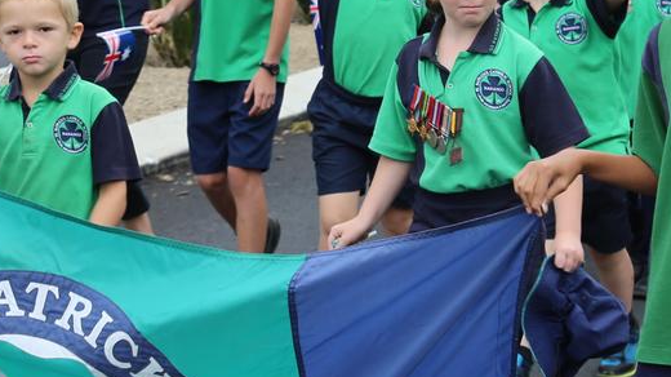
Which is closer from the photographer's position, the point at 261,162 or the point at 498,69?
the point at 498,69

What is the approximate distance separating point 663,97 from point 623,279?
247 cm

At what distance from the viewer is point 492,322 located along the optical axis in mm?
3906

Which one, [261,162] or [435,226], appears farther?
[261,162]

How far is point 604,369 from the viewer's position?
6.59 metres

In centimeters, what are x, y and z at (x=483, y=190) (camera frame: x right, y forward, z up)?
(42, 504, -1)

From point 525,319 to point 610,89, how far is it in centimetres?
241

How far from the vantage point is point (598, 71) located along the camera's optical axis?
6232 millimetres

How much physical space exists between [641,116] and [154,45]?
407 inches

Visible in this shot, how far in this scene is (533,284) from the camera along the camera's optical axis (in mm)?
3925

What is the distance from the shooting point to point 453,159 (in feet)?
16.6

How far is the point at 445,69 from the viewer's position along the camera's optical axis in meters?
5.12

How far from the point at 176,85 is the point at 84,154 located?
26.4ft

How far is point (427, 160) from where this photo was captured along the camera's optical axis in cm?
513

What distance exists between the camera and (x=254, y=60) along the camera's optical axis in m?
7.21

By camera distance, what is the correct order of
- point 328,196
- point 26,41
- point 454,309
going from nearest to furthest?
point 454,309 → point 26,41 → point 328,196

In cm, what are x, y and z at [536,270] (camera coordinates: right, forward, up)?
(44, 391, -18)

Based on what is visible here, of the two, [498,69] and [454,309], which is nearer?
[454,309]

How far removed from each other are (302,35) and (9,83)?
1092 centimetres

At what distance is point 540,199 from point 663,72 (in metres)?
0.42

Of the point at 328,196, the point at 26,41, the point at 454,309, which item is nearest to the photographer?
the point at 454,309

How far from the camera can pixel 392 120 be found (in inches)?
206

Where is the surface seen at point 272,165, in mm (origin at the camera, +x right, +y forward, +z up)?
(-370, 10422, 133)
